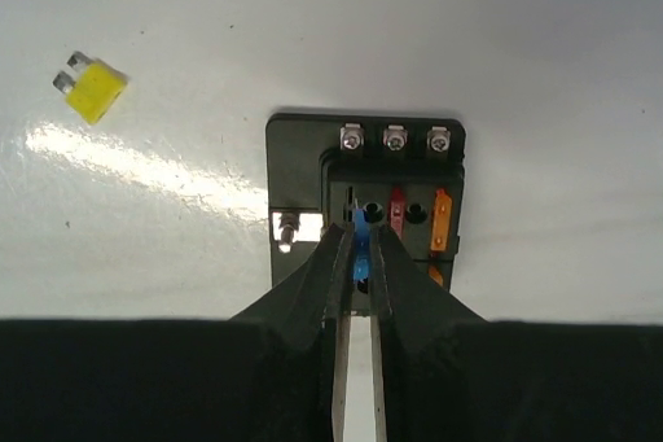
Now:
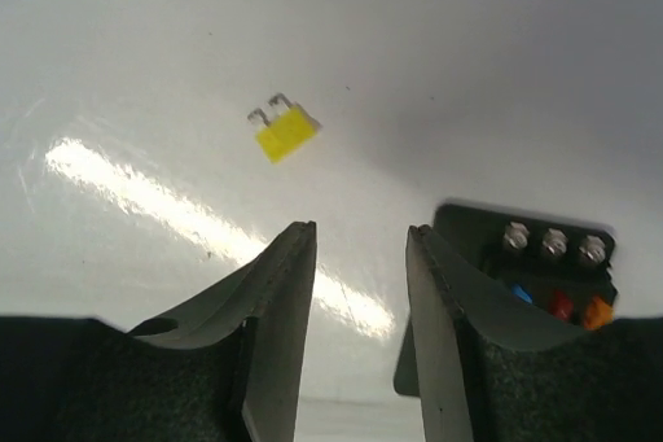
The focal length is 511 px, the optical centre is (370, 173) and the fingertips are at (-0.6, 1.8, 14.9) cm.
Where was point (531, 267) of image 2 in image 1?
[375, 167]
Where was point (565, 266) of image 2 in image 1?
[412, 161]
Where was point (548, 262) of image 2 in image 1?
[393, 160]
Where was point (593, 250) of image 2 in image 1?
[437, 141]
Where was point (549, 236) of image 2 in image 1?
[388, 132]
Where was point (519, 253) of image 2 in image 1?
[360, 154]
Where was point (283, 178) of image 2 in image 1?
[106, 134]
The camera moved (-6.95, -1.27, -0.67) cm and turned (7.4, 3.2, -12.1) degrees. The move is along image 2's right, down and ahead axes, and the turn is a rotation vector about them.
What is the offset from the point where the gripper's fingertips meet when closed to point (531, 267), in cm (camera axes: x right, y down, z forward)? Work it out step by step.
In image 1: (375, 167)
Lens distortion: small
With the camera's turn undone = (375, 167) rotated by (-7.4, -3.2, 12.1) degrees = (341, 231)
Disparity in x = 341 - 531 = -190 px
Pixels from centre = 341 - 370 = -29 px
Depth = (focal length · move right - pixels from centre · move ahead) / disparity = (511 · (-6.95) - (-29) · (-0.67)) / (-190) = (-3551.45 - 19.43) / (-190) = -3570.88 / (-190) = 18.8 cm
Right of the camera = (x - centre x) · depth / focal length = (531 - 370) · 18.8 / 511 = 5.9 cm
Down from the camera = (y - centre y) · depth / focal length = (267 - 173) · 18.8 / 511 = 3.5 cm
Offset = (right, down, depth) - fingertips = (5.9, 3.5, 18.8) - (-0.6, 1.8, 14.9) = (6.5, 1.7, 3.9) cm
Would closing now pinch that exact spot? no
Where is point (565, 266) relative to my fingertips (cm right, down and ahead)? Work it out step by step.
In image 1: (412, 161)
Lens distortion: small
With the camera's turn undone = (412, 161) rotated by (-7.4, -3.2, 12.1) degrees = (378, 233)
Disparity in x = 378 - 565 = -187 px
Pixels from centre = 378 - 370 = 8 px
Depth = (focal length · move right - pixels from centre · move ahead) / disparity = (511 · (-6.95) - 8 · (-0.67)) / (-187) = (-3551.45 - (-5.36)) / (-187) = -3546.09 / (-187) = 19.0 cm
Right of the camera = (x - centre x) · depth / focal length = (565 - 370) · 19.0 / 511 = 7.3 cm
Down from the camera = (y - centre y) · depth / focal length = (266 - 173) · 19.0 / 511 = 3.5 cm
Offset = (right, down, depth) - fingertips = (7.3, 3.5, 19.0) - (-0.6, 1.8, 14.9) = (7.9, 1.7, 4.1) cm
Would closing now pinch that exact spot? no
